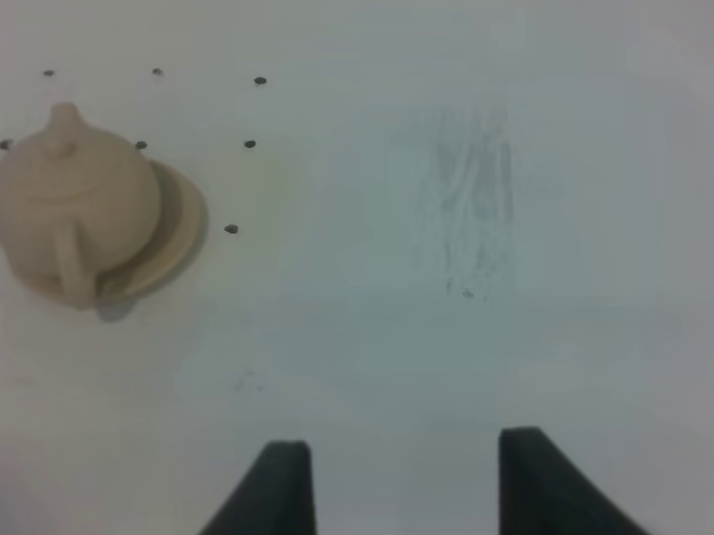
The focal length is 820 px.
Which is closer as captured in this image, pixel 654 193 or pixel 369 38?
pixel 654 193

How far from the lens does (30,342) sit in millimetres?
434

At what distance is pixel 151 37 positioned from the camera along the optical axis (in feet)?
1.941

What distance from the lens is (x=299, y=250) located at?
0.467m

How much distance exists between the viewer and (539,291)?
1.457 feet

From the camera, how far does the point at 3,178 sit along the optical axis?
1.381ft

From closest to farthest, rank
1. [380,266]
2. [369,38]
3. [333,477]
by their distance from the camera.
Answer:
[333,477] < [380,266] < [369,38]

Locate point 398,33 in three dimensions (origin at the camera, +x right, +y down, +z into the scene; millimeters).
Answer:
(29, -166, 586)

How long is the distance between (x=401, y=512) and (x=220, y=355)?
4.85 inches

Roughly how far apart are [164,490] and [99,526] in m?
0.297

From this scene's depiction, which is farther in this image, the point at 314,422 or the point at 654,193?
the point at 654,193

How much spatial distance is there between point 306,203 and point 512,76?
17.3 centimetres

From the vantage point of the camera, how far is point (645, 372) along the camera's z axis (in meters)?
0.412

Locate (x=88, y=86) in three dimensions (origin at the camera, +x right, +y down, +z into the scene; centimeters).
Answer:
(-17.9, -12.2, 56.0)

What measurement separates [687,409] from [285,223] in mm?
236

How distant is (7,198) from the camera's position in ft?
1.359

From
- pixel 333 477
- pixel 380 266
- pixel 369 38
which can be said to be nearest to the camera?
pixel 333 477

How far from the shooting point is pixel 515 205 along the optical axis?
48.3cm

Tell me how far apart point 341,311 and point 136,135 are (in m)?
0.193

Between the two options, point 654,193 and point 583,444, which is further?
point 654,193

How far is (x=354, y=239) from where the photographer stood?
471mm

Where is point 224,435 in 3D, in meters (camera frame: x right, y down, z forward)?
(-0.063, 0.080, 0.399)

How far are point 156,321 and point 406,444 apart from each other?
0.149m
